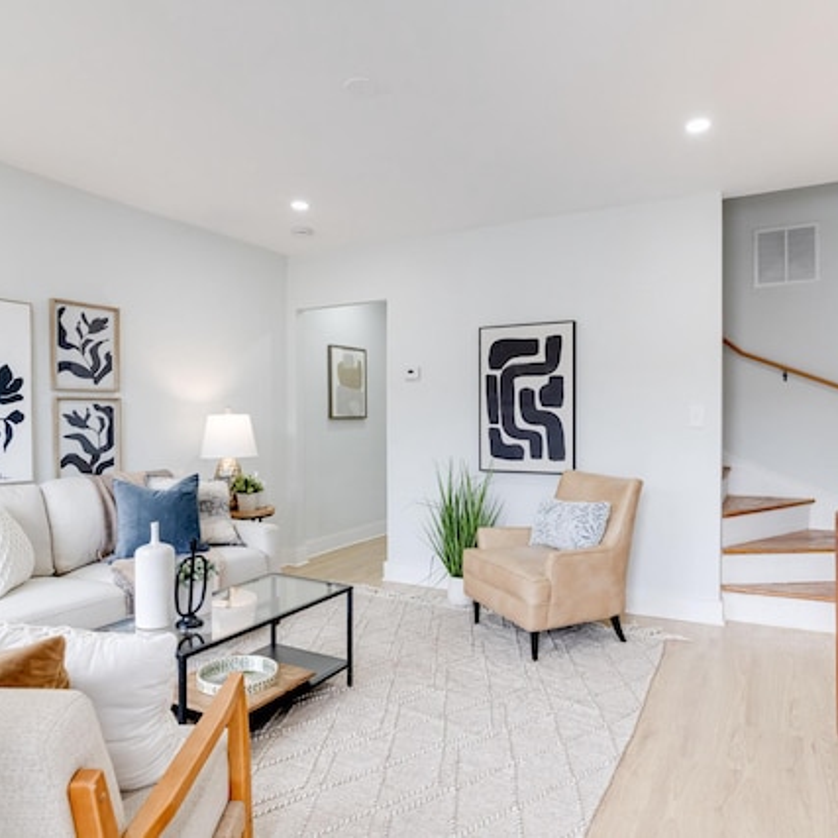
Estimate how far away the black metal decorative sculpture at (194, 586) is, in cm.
242.2
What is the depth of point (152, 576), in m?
2.248
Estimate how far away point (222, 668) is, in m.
2.434
